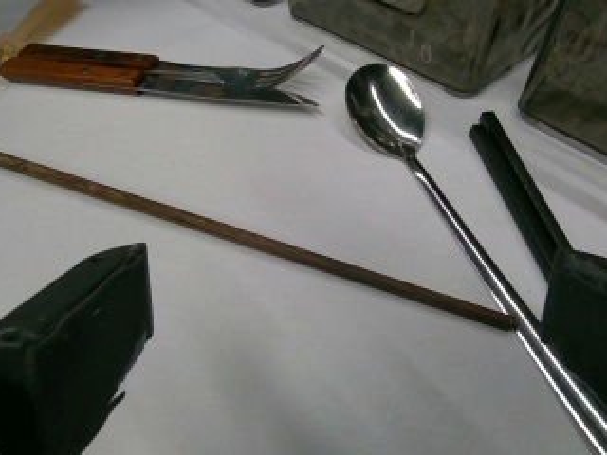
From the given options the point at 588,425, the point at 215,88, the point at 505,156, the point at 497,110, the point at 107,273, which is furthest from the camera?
the point at 215,88

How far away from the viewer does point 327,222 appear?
16.8 cm

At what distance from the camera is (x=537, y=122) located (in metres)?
0.193

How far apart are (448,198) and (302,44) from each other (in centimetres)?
14.9

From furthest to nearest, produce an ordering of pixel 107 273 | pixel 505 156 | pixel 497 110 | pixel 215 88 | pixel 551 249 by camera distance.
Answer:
pixel 215 88
pixel 497 110
pixel 505 156
pixel 551 249
pixel 107 273

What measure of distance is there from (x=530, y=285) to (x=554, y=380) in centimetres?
3.3

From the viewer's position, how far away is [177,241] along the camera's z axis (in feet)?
0.553

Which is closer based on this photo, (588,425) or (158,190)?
(588,425)

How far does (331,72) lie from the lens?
237 millimetres

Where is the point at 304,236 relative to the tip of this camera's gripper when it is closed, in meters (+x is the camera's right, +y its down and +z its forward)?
(-0.008, -0.003, 0.052)

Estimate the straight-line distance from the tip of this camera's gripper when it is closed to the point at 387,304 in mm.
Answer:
42

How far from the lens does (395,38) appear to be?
0.734 ft

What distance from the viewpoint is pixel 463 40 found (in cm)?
19.5

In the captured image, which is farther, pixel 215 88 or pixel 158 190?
pixel 215 88

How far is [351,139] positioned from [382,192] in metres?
0.037

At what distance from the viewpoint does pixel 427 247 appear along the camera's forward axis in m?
0.157

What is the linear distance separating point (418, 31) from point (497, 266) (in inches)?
5.14

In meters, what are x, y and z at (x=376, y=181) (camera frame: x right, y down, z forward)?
(0.032, -0.020, 0.180)

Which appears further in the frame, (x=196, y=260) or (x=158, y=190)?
(x=158, y=190)

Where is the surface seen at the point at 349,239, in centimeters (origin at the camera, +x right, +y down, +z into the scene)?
(1.8, 0.5, 16.2)

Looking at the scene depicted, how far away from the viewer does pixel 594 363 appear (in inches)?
2.94

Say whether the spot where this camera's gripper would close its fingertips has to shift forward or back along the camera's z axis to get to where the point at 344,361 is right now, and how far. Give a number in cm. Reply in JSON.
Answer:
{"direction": "forward", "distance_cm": 2.0}

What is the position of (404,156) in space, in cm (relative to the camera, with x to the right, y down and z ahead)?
(4.6, -3.2, 18.6)

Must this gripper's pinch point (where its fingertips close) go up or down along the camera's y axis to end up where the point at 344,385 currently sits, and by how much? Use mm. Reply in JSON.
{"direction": "down", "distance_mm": 42}

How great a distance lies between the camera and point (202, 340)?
5.53 inches

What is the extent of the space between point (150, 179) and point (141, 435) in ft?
0.371

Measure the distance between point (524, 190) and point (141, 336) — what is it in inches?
5.98
